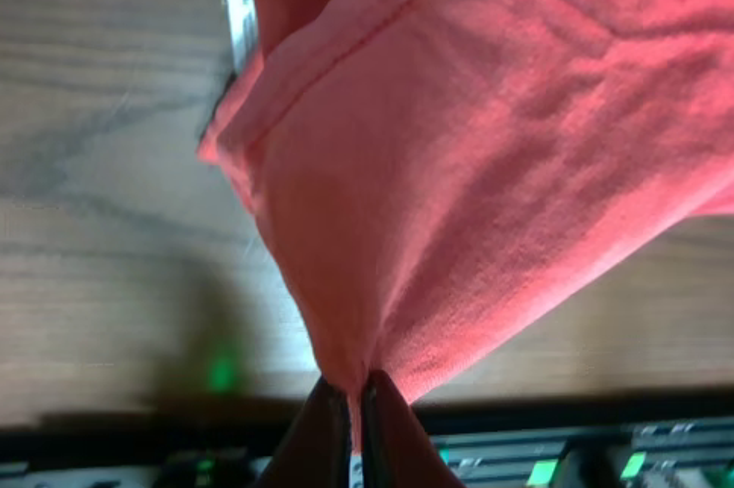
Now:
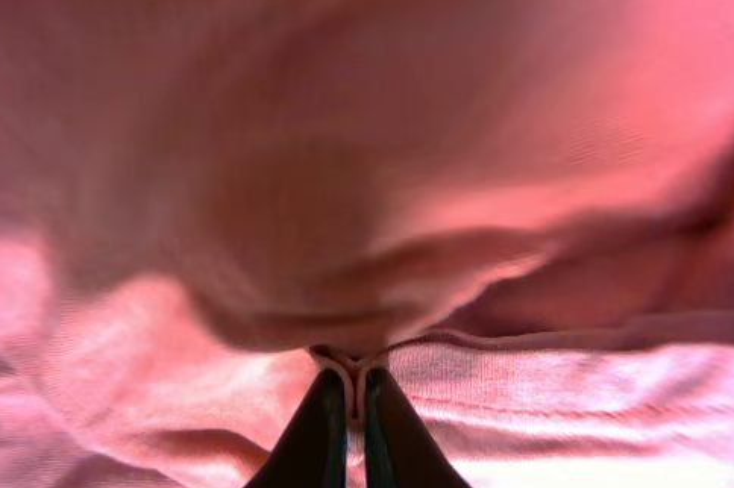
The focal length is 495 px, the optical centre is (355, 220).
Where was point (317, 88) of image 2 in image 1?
out of view
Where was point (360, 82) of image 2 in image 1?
out of view
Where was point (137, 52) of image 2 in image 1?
out of view
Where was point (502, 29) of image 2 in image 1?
out of view
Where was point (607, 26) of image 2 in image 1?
out of view
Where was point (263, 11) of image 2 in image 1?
out of view
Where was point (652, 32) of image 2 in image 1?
out of view
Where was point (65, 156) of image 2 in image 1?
out of view
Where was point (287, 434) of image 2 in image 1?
on the gripper
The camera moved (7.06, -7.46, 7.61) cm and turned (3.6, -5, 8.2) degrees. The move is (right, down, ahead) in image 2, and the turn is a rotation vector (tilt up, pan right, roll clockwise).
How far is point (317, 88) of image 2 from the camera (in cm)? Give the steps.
In image 1: out of view, so can't triangulate
Estimated depth: about 9.1 cm
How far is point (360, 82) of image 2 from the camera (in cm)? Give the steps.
In image 1: out of view, so can't triangulate
Estimated depth: about 9.0 cm
